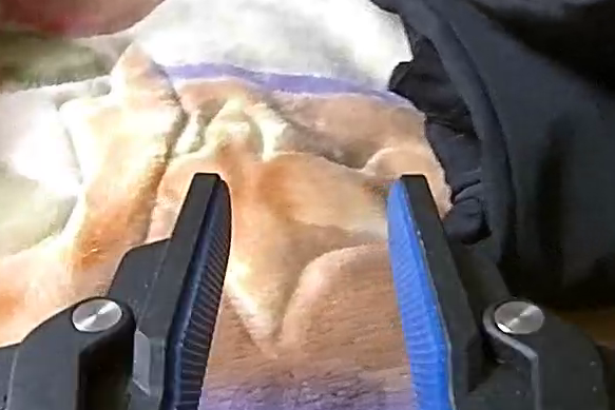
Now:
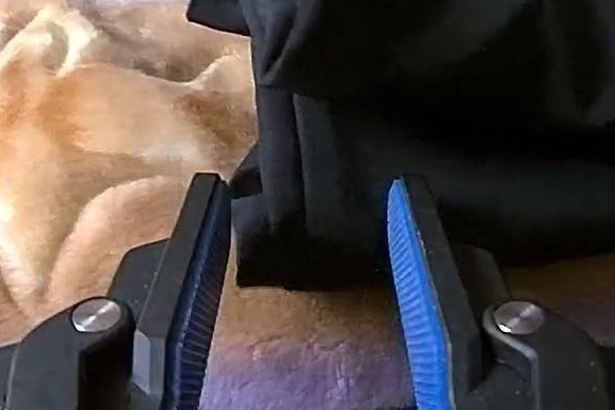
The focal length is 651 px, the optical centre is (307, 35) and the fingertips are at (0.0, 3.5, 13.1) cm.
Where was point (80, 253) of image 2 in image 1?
[306, 304]
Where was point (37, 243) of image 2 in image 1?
[271, 296]
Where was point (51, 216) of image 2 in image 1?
[280, 274]
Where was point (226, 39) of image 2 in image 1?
[390, 132]
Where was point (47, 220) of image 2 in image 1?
[278, 278]
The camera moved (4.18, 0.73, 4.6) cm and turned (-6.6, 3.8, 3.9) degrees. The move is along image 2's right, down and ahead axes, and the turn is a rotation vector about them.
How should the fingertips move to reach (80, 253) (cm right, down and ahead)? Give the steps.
Match in image 1: (306, 304)
Lens distortion: too large to triangulate
Estimated depth ≈ 12.9 cm
Right of the camera ≈ -4.9 cm
Down from the camera ≈ 4.7 cm
Offset = (right, down, depth) - fingertips = (-4.9, 4.7, 12.9) - (0.0, 3.5, 13.1) = (-4.9, 1.2, -0.2) cm
If I closed now, would that point be between the fingertips? maybe
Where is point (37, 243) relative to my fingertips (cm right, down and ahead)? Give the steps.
Match in image 1: (271, 296)
Lens distortion: too large to triangulate
Estimated depth ≈ 12.8 cm
Right of the camera ≈ -5.9 cm
Down from the camera ≈ 4.5 cm
Offset = (right, down, depth) - fingertips = (-5.9, 4.5, 12.8) - (0.0, 3.5, 13.1) = (-5.9, 1.0, -0.3) cm
If I closed now, would that point be between the fingertips? no
